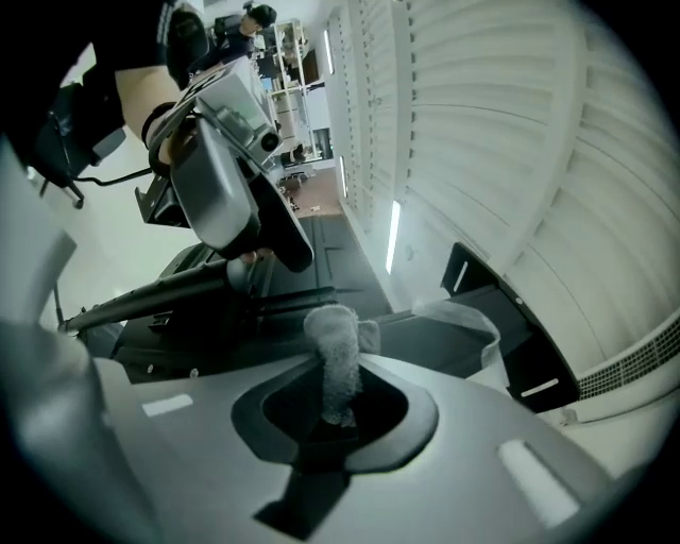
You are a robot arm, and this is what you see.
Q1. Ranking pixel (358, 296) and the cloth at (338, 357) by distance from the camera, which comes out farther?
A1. Pixel (358, 296), by depth.

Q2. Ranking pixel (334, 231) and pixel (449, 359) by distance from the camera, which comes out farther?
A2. Pixel (334, 231), by depth.

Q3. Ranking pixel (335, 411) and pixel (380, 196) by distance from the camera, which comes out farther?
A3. Pixel (380, 196), by depth.

